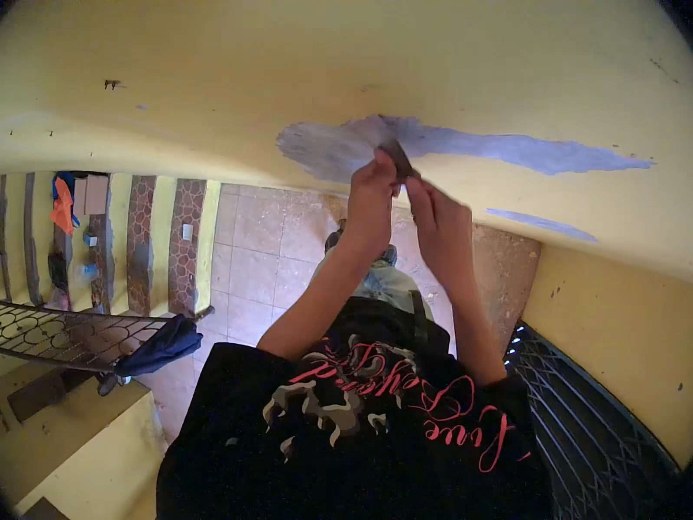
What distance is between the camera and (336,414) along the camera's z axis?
0.223 m

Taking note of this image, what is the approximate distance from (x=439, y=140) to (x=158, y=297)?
2248 millimetres

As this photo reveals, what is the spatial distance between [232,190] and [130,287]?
3.857 feet

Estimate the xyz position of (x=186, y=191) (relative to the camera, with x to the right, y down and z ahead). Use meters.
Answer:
(-1.180, -0.507, 1.670)

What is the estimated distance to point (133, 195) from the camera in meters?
1.483

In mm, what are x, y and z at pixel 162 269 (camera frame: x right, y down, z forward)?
(-1442, 79, 1724)

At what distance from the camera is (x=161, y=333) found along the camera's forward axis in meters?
1.324

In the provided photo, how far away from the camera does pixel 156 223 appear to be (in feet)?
5.021

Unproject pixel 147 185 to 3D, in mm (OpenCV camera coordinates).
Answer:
(-1426, -531, 1465)

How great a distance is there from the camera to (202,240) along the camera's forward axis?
1793 mm

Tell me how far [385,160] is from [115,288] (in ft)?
7.374

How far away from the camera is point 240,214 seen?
1877 mm

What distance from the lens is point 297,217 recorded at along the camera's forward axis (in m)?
1.867

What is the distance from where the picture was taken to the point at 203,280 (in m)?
1.841

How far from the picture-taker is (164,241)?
1.662m

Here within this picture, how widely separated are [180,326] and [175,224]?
783 mm
